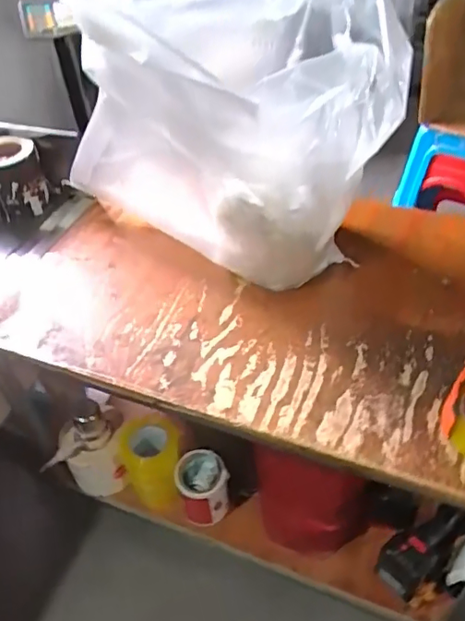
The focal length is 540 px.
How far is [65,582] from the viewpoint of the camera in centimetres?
123.6

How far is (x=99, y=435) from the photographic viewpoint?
3.860 feet

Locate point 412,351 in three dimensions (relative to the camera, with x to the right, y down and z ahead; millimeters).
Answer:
(284, 64, 868)

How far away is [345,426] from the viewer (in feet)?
2.570

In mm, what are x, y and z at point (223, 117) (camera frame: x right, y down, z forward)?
(-14, -296, 831)

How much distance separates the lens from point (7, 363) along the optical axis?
1053mm

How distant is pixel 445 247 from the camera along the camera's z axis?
1044 millimetres

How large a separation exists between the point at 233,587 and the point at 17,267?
83.0cm

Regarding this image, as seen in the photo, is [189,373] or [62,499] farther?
[62,499]

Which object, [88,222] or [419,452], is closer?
[419,452]

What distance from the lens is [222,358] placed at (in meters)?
0.880

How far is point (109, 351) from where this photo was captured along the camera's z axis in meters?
0.909

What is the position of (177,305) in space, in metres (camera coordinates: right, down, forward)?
(-0.096, -0.008, 0.952)

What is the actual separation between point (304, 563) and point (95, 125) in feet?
3.206

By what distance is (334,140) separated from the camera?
2.569 feet

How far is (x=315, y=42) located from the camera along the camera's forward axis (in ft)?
3.020

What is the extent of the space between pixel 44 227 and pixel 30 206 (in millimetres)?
97

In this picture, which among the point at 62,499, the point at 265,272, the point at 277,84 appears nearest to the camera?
the point at 277,84

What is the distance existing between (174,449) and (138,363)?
377 mm

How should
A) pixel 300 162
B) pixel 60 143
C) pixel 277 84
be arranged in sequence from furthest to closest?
1. pixel 60 143
2. pixel 300 162
3. pixel 277 84

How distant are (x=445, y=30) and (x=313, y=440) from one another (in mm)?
1282

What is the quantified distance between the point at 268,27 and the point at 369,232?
424 millimetres

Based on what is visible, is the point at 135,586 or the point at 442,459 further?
the point at 135,586
